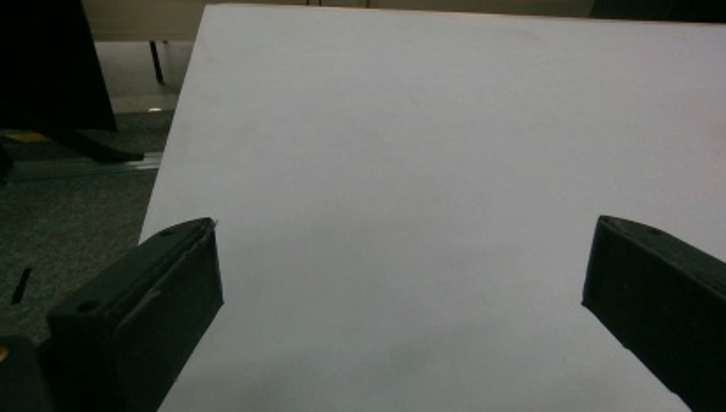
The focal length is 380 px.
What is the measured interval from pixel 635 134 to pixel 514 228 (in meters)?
0.152

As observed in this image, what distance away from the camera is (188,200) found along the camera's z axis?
0.581 feet

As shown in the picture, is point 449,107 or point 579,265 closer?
point 579,265

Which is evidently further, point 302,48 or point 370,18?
point 370,18

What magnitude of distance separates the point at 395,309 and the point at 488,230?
0.214ft

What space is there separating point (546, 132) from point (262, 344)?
0.721 ft

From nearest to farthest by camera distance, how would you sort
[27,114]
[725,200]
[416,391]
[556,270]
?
[416,391], [556,270], [725,200], [27,114]

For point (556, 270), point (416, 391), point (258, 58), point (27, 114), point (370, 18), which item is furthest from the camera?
point (27, 114)

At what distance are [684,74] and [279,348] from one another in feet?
1.417

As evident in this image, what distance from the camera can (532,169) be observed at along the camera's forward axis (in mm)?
220

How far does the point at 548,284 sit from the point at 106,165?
1151 mm

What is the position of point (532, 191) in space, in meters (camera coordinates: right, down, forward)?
(0.092, -0.008, 0.205)

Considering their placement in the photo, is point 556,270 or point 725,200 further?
point 725,200

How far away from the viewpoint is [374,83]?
10.88 inches

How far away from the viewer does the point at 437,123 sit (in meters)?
0.246

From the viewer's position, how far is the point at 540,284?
0.162m

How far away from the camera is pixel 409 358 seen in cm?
13.3

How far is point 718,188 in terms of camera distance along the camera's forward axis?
0.224 metres

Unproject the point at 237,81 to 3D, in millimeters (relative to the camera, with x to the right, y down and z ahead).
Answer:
(-86, -85, 260)

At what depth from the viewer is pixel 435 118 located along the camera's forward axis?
25.0 centimetres

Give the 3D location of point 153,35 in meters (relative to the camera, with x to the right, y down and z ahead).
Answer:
(-0.554, -0.450, 1.000)

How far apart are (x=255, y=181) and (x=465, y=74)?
19.9cm

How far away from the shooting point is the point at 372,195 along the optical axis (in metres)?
0.191
